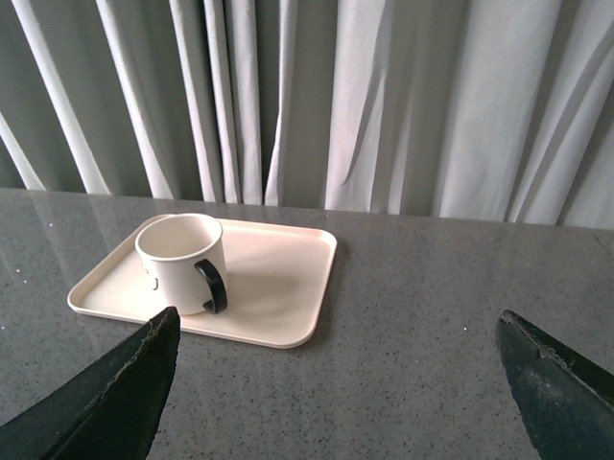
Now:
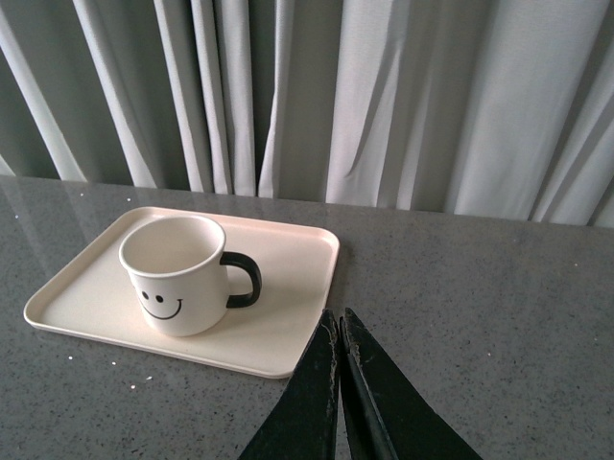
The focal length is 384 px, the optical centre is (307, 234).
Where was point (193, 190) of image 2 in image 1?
[206, 200]
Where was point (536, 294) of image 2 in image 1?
[508, 282]
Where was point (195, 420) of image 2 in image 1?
[217, 380]
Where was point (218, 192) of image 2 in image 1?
[228, 201]
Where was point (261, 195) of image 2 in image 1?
[267, 204]
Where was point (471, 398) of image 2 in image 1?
[448, 361]
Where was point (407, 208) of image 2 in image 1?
[397, 213]
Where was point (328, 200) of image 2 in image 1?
[327, 207]
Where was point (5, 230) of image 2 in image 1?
[42, 236]
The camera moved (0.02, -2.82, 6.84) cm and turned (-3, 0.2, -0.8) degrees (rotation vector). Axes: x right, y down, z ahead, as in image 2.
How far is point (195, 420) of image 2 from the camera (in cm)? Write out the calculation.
Same point in image 1: (217, 380)
Lens distortion: small
Corrected for the turn = (217, 380) rotated by (3, -0.2, 0.8) degrees = (215, 356)
Disparity in y = 356 - 420 = -64 px
Pixels from centre = 356 - 234 = 122 px
Depth = (focal length · move down - pixels from centre · move ahead) / disparity = (384 · (-2.82) - 122 · 6.84) / (-64) = (-1082.88 - 834.48) / (-64) = -1917.36 / (-64) = 30.0 cm
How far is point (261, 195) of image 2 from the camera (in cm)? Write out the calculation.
Same point in image 1: (267, 204)
Lens distortion: small
Corrected for the turn = (267, 204) rotated by (3, -0.2, 0.8) degrees = (266, 183)
Disparity in y = 183 - 195 = -12 px
Pixels from centre = 183 - 234 = -51 px
Depth = (focal length · move down - pixels from centre · move ahead) / disparity = (384 · (-2.82) - (-51) · 6.84) / (-12) = (-1082.88 - (-348.84)) / (-12) = -734.04 / (-12) = 61.2 cm
